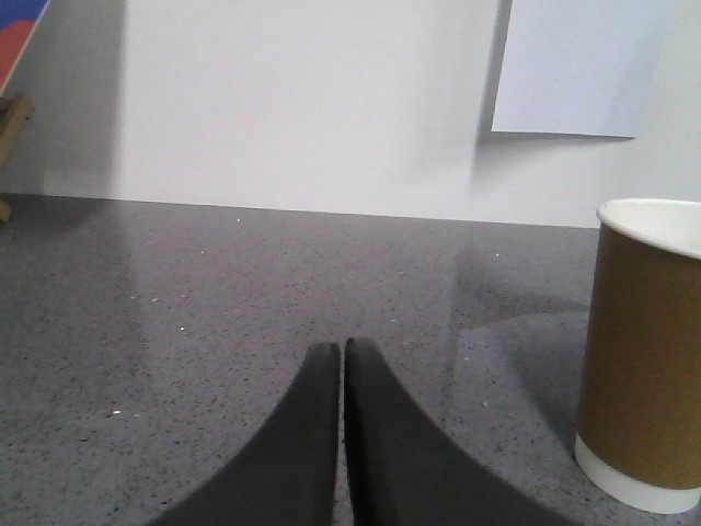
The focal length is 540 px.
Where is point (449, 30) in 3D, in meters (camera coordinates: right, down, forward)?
(0.130, -0.236, 0.605)

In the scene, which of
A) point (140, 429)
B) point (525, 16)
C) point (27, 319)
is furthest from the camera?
point (525, 16)

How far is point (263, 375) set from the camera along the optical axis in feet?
1.076

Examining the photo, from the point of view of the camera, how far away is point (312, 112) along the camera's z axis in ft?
2.085

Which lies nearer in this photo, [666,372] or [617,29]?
[666,372]

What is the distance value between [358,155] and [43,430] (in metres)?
0.462

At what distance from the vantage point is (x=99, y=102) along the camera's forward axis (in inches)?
24.81

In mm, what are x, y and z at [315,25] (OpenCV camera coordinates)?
(-19, -240, 603)

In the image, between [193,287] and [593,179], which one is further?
[593,179]

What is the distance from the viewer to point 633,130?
64.7 cm

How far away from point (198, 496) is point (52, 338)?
34.4 cm

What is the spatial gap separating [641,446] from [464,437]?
0.272 feet

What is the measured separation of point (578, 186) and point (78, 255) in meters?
0.570

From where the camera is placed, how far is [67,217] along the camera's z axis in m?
0.600

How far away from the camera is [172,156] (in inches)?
25.70

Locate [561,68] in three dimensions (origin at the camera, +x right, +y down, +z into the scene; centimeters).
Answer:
(25.0, -19.0, 59.5)

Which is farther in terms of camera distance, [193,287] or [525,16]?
[525,16]

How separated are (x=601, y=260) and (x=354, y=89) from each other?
1.433 feet

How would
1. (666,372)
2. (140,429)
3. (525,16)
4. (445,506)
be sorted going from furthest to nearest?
(525,16) > (140,429) > (666,372) > (445,506)

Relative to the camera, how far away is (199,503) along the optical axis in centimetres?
6.2

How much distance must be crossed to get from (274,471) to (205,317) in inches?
13.28

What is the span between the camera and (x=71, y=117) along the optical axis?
2.087 feet

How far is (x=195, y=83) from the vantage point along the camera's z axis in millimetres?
623
